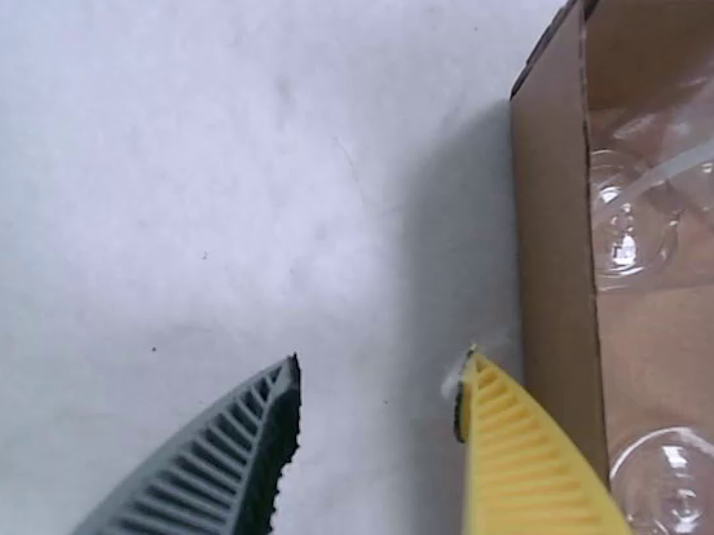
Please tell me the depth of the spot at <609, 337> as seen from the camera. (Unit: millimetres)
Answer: 166 millimetres.
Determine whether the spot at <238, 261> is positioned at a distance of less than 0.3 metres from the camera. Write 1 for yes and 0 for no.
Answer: 1
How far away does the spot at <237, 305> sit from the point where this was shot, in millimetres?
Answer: 164 millimetres.
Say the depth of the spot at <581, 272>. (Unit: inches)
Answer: 4.8 inches.
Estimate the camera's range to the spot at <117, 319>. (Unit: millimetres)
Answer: 162 millimetres.
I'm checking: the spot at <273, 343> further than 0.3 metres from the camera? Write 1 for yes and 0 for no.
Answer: 0
